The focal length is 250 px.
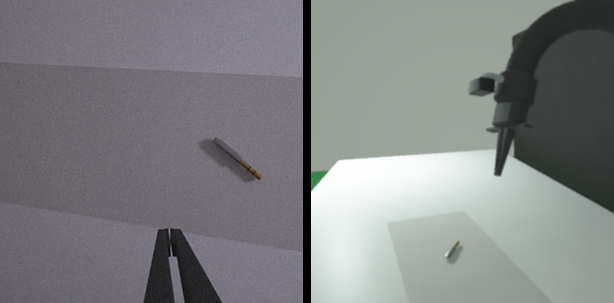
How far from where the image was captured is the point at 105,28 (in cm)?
35.4

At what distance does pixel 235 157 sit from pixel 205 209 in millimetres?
69

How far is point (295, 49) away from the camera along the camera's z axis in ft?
1.011

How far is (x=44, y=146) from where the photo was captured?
1.097ft

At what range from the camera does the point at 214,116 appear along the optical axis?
0.307 m

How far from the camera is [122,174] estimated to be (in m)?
0.312

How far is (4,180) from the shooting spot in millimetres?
335

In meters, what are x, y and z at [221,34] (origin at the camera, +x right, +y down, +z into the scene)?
(0.092, -0.154, 0.326)

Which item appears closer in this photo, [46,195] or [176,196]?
[176,196]

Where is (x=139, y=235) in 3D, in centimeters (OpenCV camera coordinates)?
(-1.4, 10.1, 29.6)

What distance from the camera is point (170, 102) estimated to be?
12.56 inches

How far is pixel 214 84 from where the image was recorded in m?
0.315

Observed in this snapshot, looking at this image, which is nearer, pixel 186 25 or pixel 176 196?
pixel 176 196

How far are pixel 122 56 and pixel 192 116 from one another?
0.130 m

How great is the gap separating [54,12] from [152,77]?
190 millimetres

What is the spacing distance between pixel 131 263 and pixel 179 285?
0.061m

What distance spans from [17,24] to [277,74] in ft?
1.260

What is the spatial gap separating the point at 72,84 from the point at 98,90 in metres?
0.041

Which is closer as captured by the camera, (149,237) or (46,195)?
(149,237)

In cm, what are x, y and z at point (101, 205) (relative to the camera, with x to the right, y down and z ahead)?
(-6.2, 6.8, 30.8)

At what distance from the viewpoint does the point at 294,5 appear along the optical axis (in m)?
0.318
